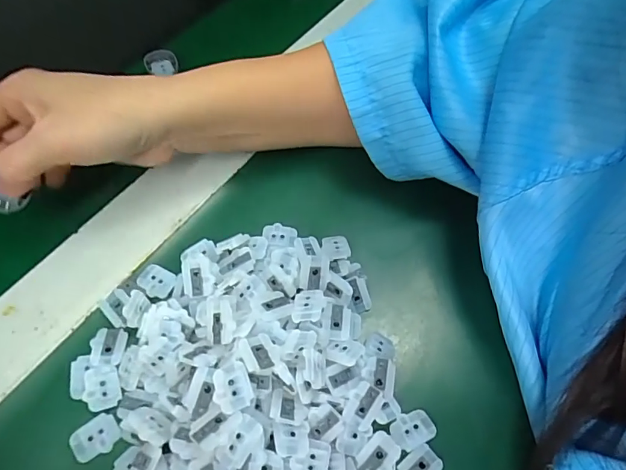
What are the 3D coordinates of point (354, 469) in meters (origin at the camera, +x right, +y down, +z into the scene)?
(0.020, 0.112, 0.211)

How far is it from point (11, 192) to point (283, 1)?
1.093 ft

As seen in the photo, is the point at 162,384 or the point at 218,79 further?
the point at 218,79

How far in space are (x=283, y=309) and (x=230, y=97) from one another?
4.89 inches

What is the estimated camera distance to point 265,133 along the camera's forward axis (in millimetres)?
280

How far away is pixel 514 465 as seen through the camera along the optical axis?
221 mm

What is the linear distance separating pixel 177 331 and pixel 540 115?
218 millimetres

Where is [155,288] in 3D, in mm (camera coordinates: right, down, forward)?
(-92, 31, 263)

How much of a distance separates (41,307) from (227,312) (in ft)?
0.391

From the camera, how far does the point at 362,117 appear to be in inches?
10.40

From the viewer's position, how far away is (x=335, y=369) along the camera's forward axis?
0.744 feet

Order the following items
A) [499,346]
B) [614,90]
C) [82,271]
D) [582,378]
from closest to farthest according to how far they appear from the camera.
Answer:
[582,378]
[614,90]
[499,346]
[82,271]

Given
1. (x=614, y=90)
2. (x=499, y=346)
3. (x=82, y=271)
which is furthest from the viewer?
(x=82, y=271)

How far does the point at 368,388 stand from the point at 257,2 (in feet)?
1.350

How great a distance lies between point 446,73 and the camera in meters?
0.251

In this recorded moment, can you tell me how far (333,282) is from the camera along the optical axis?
0.251m

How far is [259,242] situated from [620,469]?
203 mm

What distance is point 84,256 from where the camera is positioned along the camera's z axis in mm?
280

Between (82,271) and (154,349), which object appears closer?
(154,349)

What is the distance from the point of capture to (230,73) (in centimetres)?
25.9

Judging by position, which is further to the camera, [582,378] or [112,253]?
[112,253]

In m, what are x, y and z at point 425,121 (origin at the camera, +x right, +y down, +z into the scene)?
(0.066, -0.066, 0.256)

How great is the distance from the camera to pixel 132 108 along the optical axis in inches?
9.42
